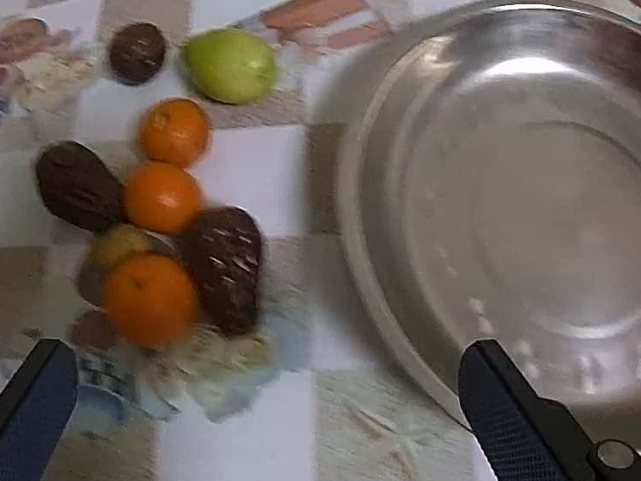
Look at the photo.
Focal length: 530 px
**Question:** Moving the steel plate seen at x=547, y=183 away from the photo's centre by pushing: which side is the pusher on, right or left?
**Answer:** left

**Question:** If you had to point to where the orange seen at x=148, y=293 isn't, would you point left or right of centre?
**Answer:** right

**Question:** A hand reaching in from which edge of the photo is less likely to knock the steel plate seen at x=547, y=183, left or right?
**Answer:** left

